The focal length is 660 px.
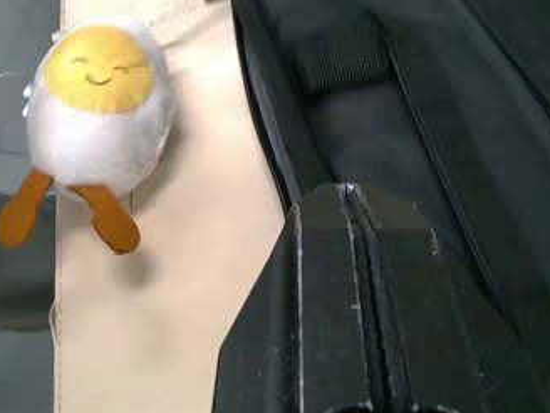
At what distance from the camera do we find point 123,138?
0.275m

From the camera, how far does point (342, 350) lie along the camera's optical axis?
0.209 ft

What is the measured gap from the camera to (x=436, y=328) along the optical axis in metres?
0.066

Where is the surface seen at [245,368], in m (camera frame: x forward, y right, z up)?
(0.066, -0.003, -0.016)

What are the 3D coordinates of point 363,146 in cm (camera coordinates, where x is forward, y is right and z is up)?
(27.4, 3.7, 2.5)

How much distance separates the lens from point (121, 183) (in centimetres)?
27.8

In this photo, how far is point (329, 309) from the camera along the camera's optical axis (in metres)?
0.068

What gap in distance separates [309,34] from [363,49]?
0.027m

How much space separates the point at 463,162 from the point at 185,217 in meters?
0.114

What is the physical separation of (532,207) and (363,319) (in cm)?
20.3

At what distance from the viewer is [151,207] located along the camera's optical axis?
27.5 centimetres

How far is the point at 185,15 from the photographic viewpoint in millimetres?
325

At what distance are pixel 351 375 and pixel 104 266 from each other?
22.0 cm

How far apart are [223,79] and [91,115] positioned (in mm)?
63

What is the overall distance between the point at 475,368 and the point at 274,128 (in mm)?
223

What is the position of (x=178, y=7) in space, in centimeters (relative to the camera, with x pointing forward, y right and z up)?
(32.8, -4.9, 10.1)

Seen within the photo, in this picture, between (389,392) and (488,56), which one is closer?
(389,392)

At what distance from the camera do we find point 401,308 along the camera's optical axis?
0.221ft

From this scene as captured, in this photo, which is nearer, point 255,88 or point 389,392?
point 389,392

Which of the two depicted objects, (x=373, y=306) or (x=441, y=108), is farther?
(x=441, y=108)

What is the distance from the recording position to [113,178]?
0.908 ft
